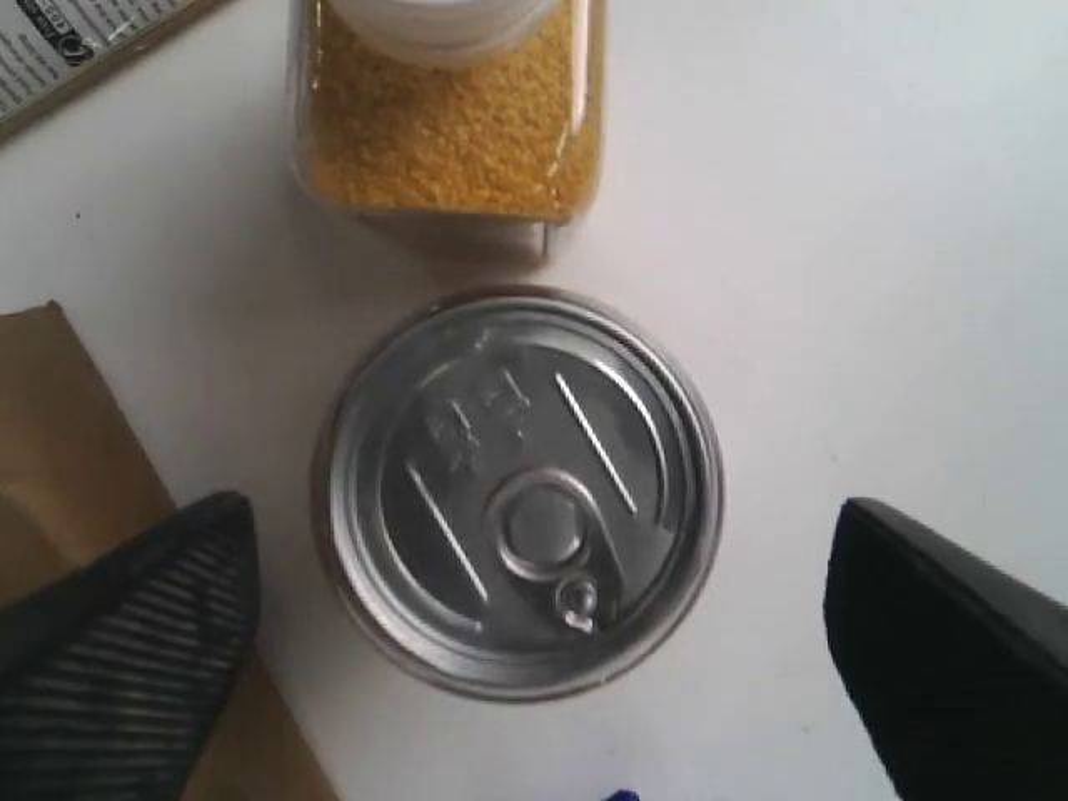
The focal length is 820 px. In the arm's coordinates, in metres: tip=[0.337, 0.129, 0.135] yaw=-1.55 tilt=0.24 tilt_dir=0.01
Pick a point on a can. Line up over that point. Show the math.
Can: at (518, 483)
Spot straight below the gripper: (537, 534)
Gap right in the image ≈ -0.003 m
Gap up in the image ≈ 0.010 m
Image right, in the arm's axes = (cos(yaw), sin(yaw)) = (cos(-1.55), sin(-1.55)) = (0.021, -1.000)
Image up, in the arm's axes = (-sin(yaw), cos(yaw)) = (1.000, 0.021)
Move = gap right × image right + gap up × image up = -0.003 × (0.021, -1.000) + 0.010 × (1.000, 0.021) = (0.010, 0.003) m
Target = tip + move = (0.337, 0.129) + (0.010, 0.003) = (0.347, 0.132) m
Distance to move = √(0.010² + 0.003²) = 0.010 m
Lined up already (within 0.02 m)? 0.010 < 0.02, so yes
